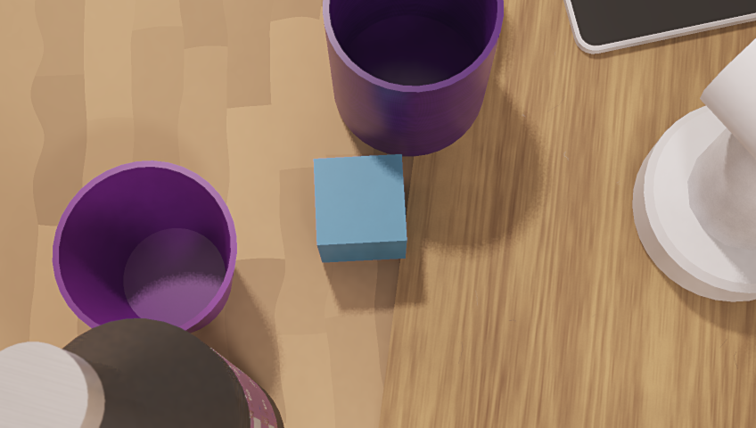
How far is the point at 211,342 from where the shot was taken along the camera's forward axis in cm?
58.1

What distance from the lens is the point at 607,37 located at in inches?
24.00

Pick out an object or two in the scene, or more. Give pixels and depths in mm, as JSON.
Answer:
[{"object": "cup", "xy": [146, 247], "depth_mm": 590}]

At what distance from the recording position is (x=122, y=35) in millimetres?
624

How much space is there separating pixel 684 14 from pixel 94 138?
33.7cm

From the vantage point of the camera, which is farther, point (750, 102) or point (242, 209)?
point (242, 209)

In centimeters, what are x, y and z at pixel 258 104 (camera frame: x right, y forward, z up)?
(-6.7, 61.3, 6.1)

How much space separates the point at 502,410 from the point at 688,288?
11.8 cm

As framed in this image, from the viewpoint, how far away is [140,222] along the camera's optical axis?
57.5 cm

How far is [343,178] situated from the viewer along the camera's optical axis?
55.3 cm

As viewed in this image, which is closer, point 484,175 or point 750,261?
point 750,261

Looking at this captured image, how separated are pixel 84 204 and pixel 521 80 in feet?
0.815

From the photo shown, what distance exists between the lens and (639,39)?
61.0cm

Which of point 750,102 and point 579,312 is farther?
point 579,312

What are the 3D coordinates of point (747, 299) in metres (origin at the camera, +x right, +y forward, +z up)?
(0.193, 0.572, -0.045)

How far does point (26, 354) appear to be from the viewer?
0.280m

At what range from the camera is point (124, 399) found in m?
0.317

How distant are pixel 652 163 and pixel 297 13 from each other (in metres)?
0.217
